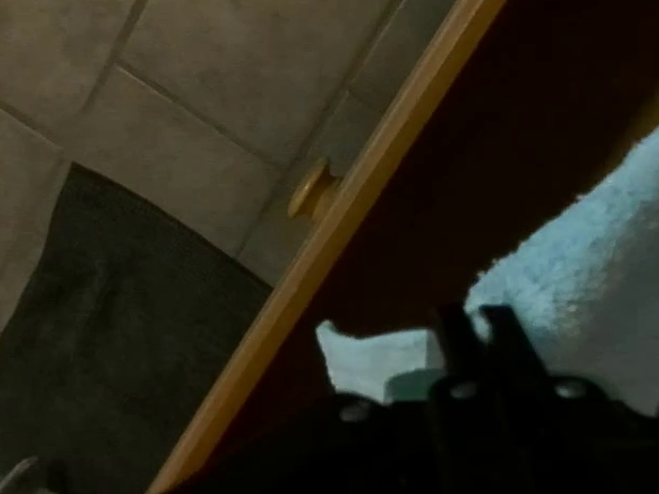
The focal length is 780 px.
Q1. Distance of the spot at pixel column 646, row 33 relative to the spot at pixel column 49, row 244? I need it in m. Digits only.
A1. 1.05

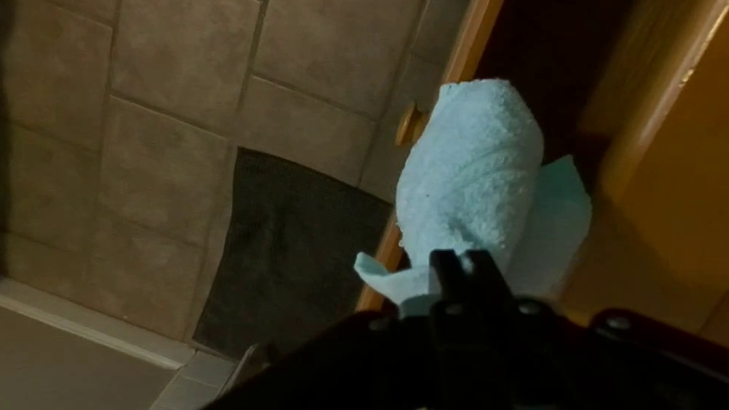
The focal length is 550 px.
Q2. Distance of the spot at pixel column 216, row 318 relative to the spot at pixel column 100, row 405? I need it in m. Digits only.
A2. 0.34

